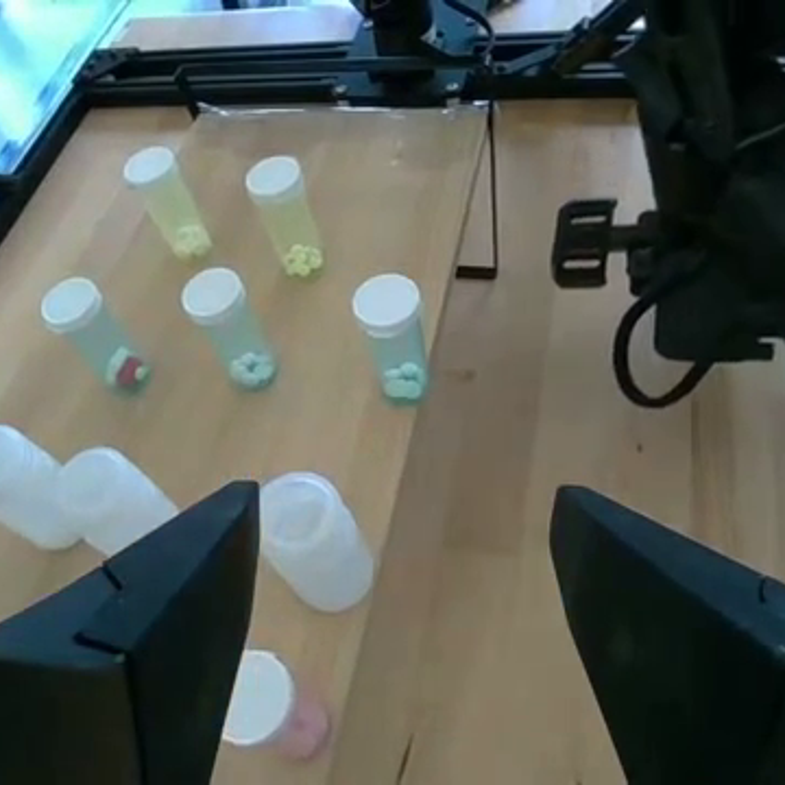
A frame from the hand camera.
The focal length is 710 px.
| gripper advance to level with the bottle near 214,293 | 198 millimeters |
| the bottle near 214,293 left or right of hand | Left |
